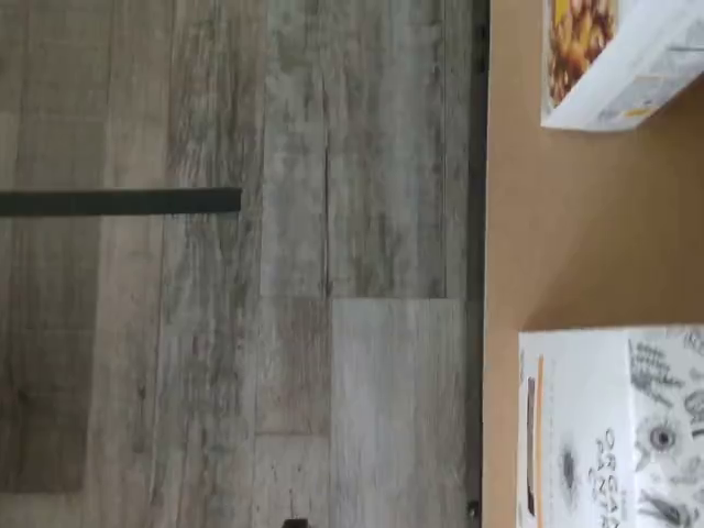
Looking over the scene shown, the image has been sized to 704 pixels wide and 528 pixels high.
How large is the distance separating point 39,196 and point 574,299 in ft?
1.26

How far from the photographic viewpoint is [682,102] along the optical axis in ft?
1.34

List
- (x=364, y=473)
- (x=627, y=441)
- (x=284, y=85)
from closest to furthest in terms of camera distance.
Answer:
(x=627, y=441) → (x=364, y=473) → (x=284, y=85)

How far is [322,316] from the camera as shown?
476 millimetres

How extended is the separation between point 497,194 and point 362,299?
12.7 cm

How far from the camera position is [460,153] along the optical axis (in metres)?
0.49

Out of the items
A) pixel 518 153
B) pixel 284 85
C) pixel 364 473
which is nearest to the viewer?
pixel 518 153

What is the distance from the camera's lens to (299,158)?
0.49 meters

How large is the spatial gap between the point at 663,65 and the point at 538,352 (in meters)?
0.15

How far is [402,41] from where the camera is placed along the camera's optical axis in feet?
1.63

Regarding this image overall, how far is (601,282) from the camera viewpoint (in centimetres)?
40.0

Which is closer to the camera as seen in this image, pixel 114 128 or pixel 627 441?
pixel 627 441

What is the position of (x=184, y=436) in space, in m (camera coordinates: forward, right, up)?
(0.470, -0.125, -0.113)

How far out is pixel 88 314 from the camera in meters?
0.48

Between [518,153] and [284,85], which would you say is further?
[284,85]

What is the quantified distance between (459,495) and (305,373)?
5.37 inches

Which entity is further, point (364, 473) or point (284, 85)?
point (284, 85)

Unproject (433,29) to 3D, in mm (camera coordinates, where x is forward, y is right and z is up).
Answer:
(496, 54, 184)

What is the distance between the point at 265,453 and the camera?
1.533 ft

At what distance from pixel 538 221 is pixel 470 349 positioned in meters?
0.11

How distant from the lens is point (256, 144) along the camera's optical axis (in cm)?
49.0

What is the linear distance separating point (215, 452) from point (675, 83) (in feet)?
1.20

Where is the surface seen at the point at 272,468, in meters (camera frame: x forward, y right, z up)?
(0.466, -0.062, -0.134)
